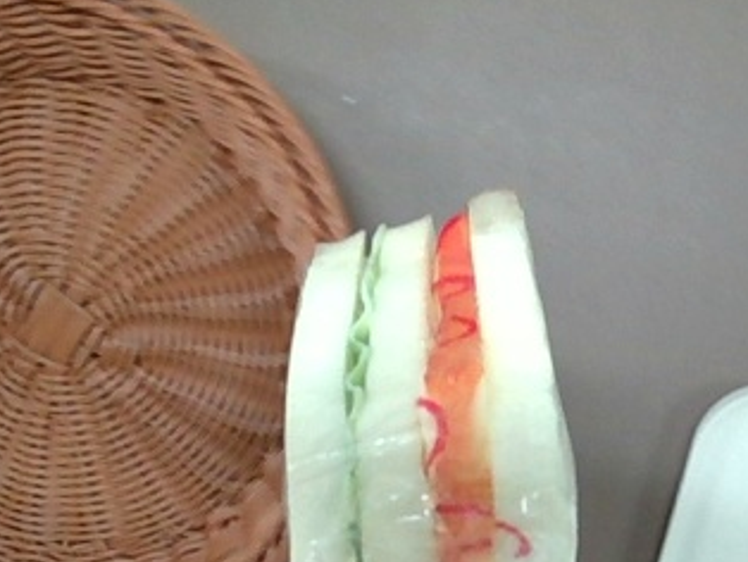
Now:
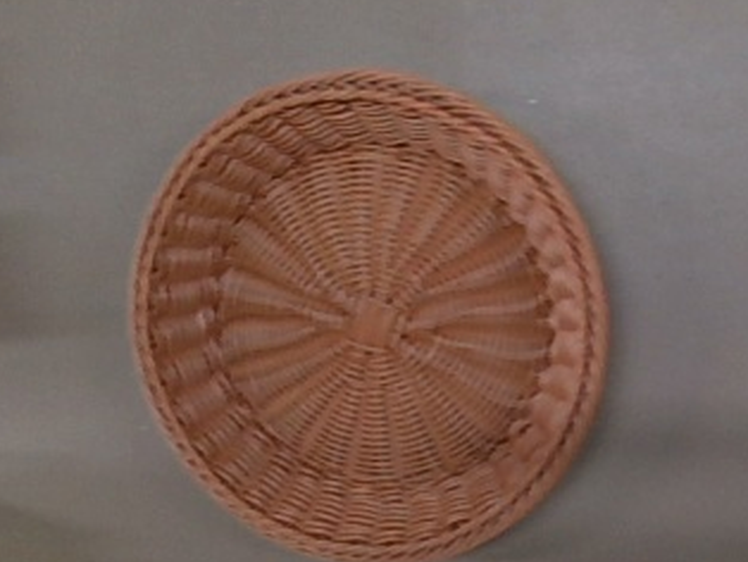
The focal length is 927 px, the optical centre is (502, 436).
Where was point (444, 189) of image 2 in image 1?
[197, 177]
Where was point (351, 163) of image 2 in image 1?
[81, 103]
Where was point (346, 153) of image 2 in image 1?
[78, 88]
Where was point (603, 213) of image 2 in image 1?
hidden
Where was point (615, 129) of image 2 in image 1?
[445, 168]
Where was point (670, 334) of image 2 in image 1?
hidden
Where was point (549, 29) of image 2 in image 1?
[392, 14]
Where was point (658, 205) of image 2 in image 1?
hidden
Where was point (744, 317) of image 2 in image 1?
hidden
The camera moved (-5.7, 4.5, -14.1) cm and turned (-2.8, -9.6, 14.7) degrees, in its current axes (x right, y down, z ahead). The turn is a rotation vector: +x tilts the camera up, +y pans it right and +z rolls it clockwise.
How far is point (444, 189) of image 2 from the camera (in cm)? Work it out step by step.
Match in image 1: (197, 177)
Lens distortion: small
With the camera's turn undone = (197, 177) rotated by (2.8, 9.6, -14.7) degrees = (299, 205)
Disparity in x = 299 − 444 = -145 px
Pixels from centre = 299 − 502 = -203 px
Depth = (focal length × move right − pixels from centre × move ahead) / disparity = (927 × (-5.7) − (-203) × (-14.1)) / (-145) = (-5283.9 − 2862.3) / (-145) = -8146.2 / (-145) = 56.2 cm
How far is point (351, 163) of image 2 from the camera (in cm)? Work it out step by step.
Match in image 1: (81, 103)
Lens distortion: small
With the camera's turn undone = (81, 103) rotated by (2.8, 9.6, -14.7) degrees = (179, 169)
Disparity in x = 179 − 351 = -172 px
Pixels from centre = 179 − 502 = -323 px
Depth = (focal length × move right − pixels from centre × move ahead) / disparity = (927 × (-5.7) − (-323) × (-14.1)) / (-172) = (-5283.9 − 4554.3) / (-172) = -9838.2 / (-172) = 57.2 cm
